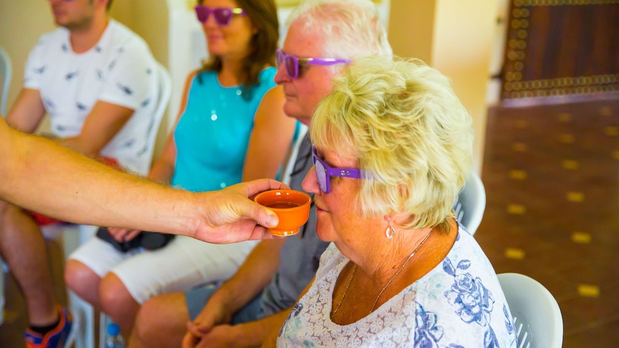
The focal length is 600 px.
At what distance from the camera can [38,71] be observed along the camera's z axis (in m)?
3.15

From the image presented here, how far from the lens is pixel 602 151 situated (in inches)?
257

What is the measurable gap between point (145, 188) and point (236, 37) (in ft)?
4.15

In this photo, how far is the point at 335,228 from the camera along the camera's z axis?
56.2 inches

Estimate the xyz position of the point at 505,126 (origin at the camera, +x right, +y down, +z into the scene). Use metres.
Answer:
(2.40, -0.58, 7.38)

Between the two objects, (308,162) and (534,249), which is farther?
(534,249)

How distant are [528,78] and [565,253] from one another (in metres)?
5.10

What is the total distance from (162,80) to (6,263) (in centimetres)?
113

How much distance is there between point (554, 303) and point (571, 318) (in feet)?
7.54

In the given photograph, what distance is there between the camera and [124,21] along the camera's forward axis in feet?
14.4

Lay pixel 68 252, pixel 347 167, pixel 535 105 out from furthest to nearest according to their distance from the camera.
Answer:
pixel 535 105 > pixel 68 252 > pixel 347 167

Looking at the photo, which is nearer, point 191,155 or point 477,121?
point 191,155

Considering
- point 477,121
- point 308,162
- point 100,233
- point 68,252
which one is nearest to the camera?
point 308,162

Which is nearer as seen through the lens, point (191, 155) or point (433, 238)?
point (433, 238)

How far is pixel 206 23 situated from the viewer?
2617 mm

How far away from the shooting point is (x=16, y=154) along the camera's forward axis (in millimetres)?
1429

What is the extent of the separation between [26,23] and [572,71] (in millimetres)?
7608

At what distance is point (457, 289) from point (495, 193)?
13.8ft

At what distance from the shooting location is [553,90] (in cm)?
892

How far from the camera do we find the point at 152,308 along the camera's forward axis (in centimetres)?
206

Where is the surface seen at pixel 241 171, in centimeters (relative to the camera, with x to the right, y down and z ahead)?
(-29, -1, 258)

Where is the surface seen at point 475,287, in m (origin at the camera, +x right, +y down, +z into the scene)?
(0.34, 0.24, 1.24)

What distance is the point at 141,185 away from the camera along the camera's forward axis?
152 cm
